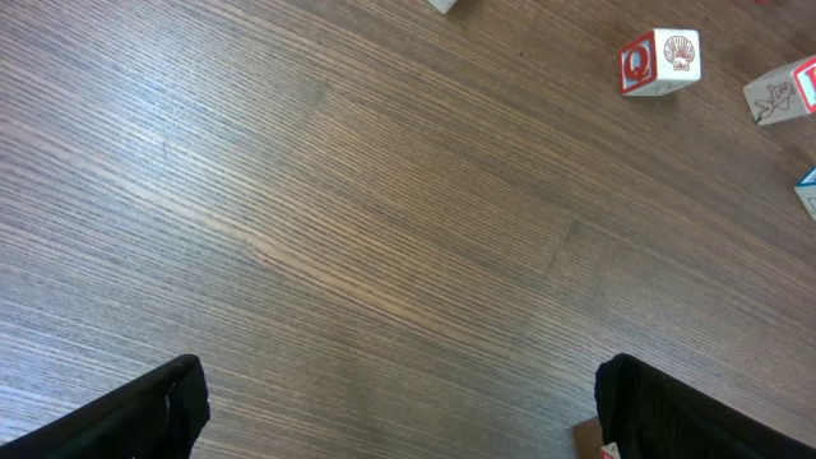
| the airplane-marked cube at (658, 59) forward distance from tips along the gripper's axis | 18.2 cm |
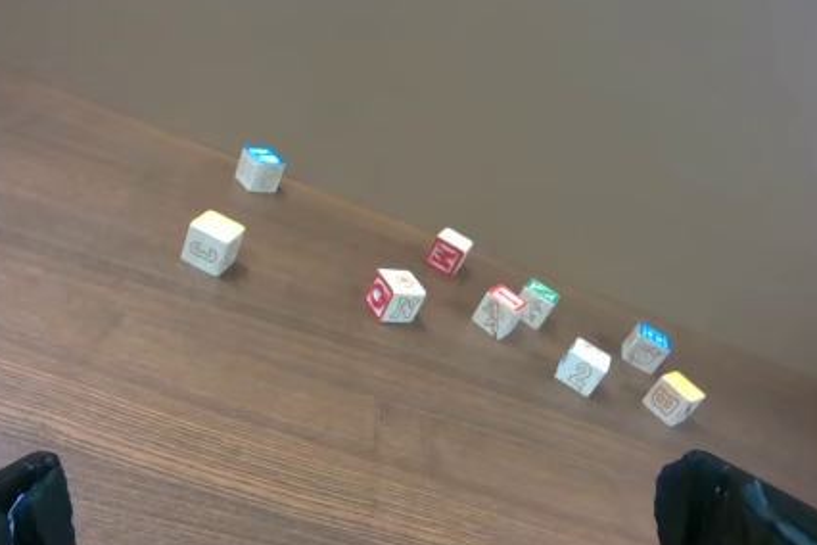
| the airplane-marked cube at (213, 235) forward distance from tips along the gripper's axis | 31.7 cm |
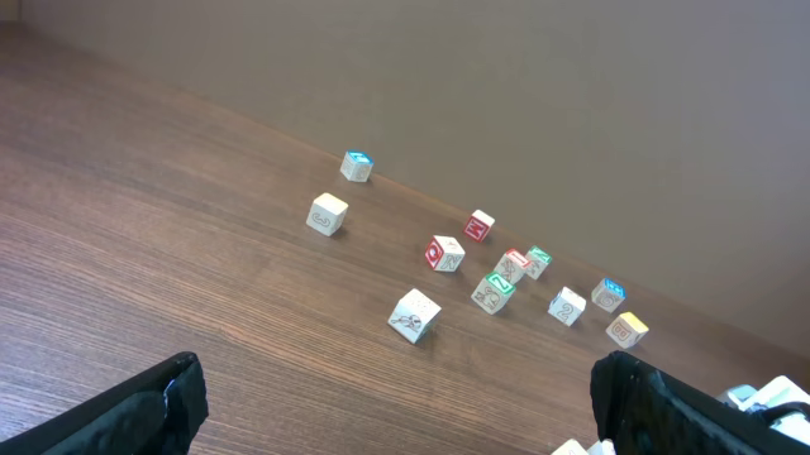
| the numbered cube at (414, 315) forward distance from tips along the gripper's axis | 20.6 cm |
